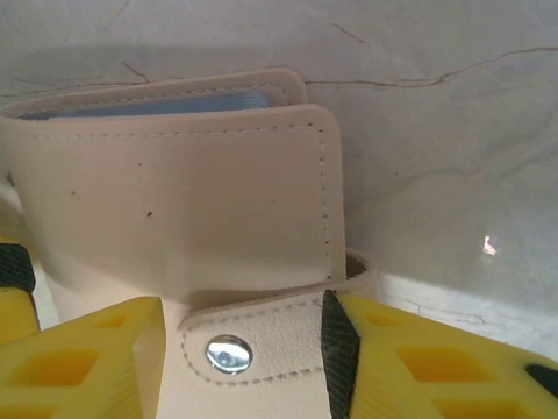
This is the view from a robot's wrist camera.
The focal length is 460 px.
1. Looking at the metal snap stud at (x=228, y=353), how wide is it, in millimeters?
roughly 10 millimeters
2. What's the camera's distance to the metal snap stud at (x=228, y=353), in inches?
roughly 3.9 inches
